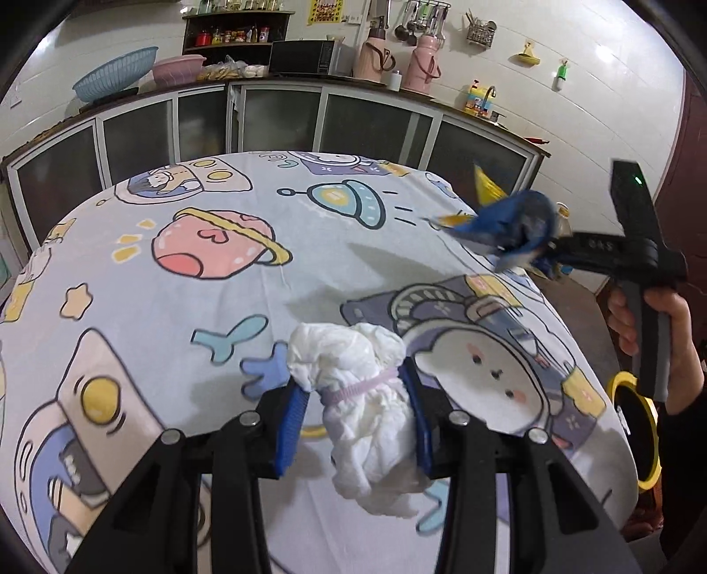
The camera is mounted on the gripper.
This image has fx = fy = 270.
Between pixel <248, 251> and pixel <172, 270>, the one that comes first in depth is pixel <172, 270>.
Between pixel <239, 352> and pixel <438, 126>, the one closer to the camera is pixel <239, 352>.
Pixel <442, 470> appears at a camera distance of 6.2 cm.
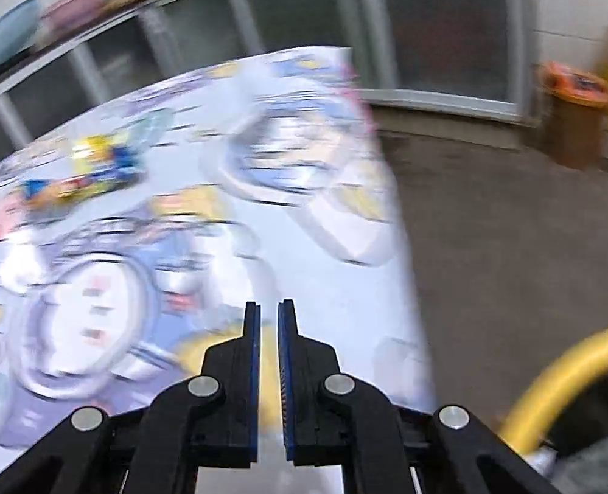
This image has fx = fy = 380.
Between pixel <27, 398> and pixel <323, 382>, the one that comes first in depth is pixel <323, 382>.
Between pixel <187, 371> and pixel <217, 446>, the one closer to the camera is pixel <217, 446>.
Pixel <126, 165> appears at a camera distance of 39.8 cm.
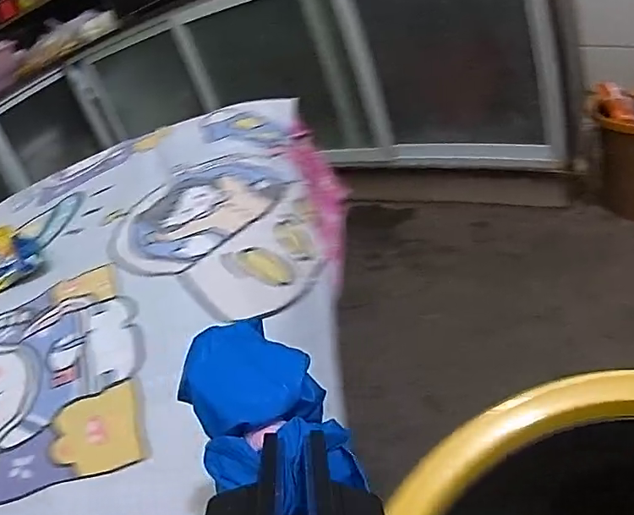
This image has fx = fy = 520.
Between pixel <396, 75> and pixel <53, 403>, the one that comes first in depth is pixel <53, 403>.
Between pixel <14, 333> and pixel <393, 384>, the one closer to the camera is pixel <14, 333>.
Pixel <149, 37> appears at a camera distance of 156.9 cm.
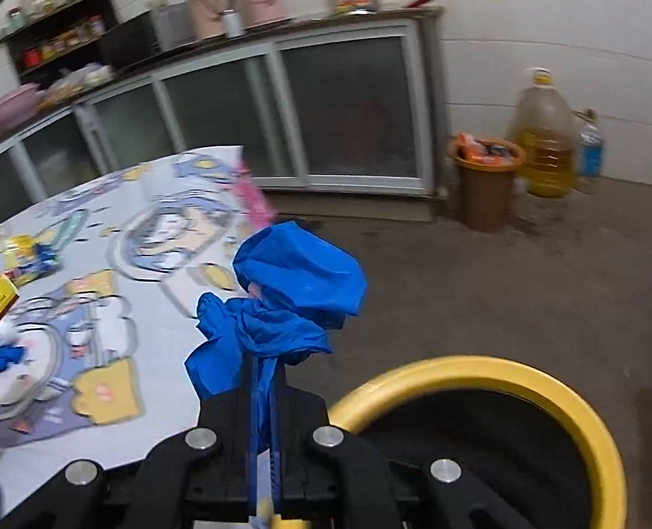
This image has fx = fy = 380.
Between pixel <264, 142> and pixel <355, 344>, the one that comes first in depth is pixel <355, 344>.
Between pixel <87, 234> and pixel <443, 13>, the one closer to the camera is pixel <87, 234>.
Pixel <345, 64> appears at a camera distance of 110.8 cm.
